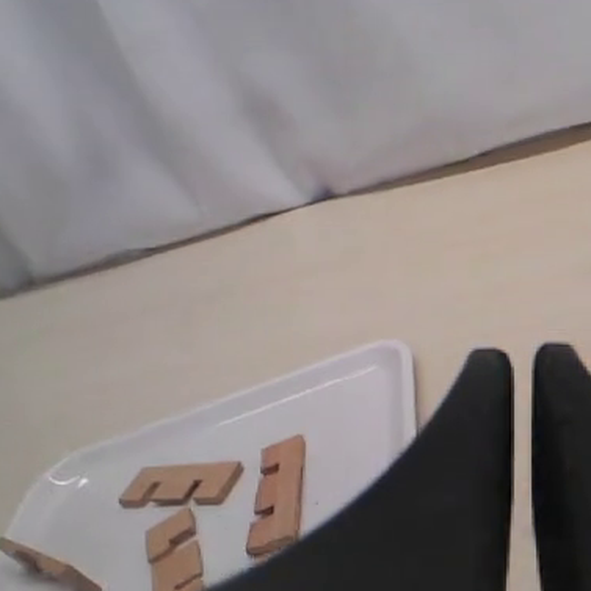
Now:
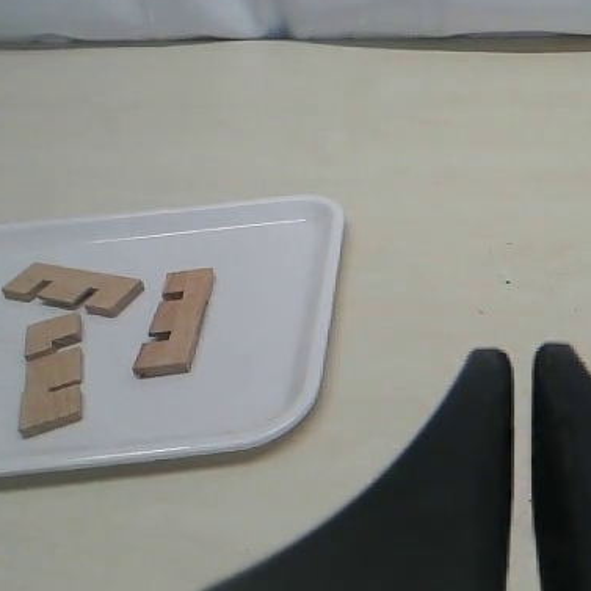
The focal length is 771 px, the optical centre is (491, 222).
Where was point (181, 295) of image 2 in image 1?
[277, 467]
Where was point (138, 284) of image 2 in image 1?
[238, 466]
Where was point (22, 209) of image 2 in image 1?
[124, 419]
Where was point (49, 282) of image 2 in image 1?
[158, 484]
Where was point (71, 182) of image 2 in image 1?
[162, 383]
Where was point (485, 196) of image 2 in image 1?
[539, 300]
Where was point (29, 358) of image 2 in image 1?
[152, 562]
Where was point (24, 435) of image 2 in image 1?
out of view
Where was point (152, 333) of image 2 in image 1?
[258, 510]
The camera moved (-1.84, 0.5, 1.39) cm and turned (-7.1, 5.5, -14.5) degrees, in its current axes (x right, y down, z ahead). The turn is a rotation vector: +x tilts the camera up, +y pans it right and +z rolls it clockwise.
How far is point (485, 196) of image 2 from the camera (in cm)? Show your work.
Match in image 1: (539, 300)
Lens distortion: small
Without the rotation = (539, 300) rotated by (7.1, -5.5, 14.5) degrees = (457, 205)
Shift in x = 457 − 485 = -28 px
Pixels from centre = 457 − 491 = -34 px
Depth = (focal length × move right − pixels from centre × move ahead) / shift = (771 × (-1.84) − (-34) × 1.39) / (-28) = (-1418.64 − (-47.26)) / (-28) = -1371.38 / (-28) = 49.0 cm
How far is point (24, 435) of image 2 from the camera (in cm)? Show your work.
Match in image 1: out of view, so can't triangulate
Depth by eye ≈ 35.0 cm
